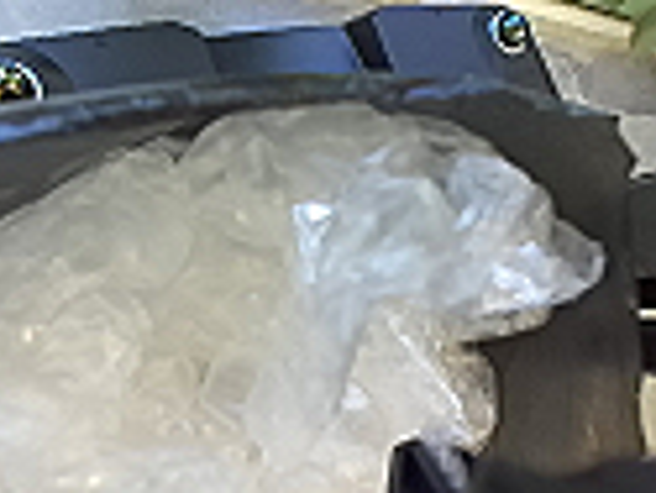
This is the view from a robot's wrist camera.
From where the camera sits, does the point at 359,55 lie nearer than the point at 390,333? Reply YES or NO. NO.
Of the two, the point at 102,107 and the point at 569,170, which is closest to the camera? point at 102,107
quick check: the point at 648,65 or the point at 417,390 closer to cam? point at 417,390
